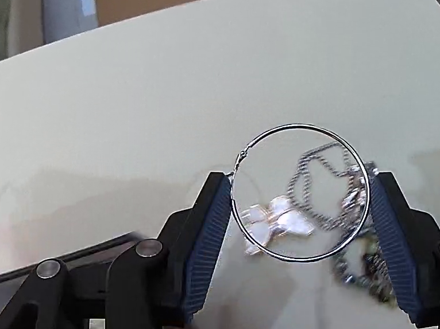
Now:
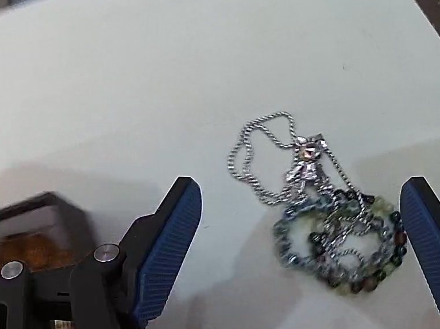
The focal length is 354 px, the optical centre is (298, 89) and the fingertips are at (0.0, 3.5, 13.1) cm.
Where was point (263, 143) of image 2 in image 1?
[320, 172]
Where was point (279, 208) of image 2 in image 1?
[336, 232]
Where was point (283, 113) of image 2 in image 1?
[337, 143]
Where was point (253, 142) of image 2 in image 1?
[310, 171]
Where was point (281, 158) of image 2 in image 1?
[337, 186]
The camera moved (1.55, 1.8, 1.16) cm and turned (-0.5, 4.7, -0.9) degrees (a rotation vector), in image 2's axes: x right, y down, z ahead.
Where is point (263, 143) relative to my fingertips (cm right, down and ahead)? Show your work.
Match in image 1: (320, 172)
Lens distortion: small
With the camera's turn undone = (320, 172) rotated by (0.5, -4.7, 0.9) degrees = (290, 169)
Disparity in x = 290 − 263 = 27 px
Pixels from centre = 290 − 298 = -8 px
Depth = (focal length × move right − pixels from centre × move ahead) / disparity = (354 × 1.55 − (-8) × 1.16) / 27 = (548.7 − (-9.28)) / 27 = 557.98 / 27 = 20.7 cm
Right of the camera = (x − centre x) × depth / focal length = (263 − 298) × 20.7 / 354 = -2.0 cm
Down from the camera = (y − centre y) × depth / focal length = (143 − 89) × 20.7 / 354 = 3.2 cm
Offset = (right, down, depth) − fingertips = (-2.0, 3.2, 20.7) − (0.0, 3.5, 13.1) = (-2.0, -0.3, 7.6) cm
Between the fingers? no
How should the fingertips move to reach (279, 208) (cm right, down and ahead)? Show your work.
Match in image 1: (336, 232)
Lens distortion: too large to triangulate
Depth by eye ≈ 19.2 cm
Right of the camera ≈ -1.1 cm
Down from the camera ≈ 6.7 cm
Offset = (right, down, depth) − fingertips = (-1.1, 6.7, 19.2) − (0.0, 3.5, 13.1) = (-1.1, 3.2, 6.1) cm
Between the fingers? no
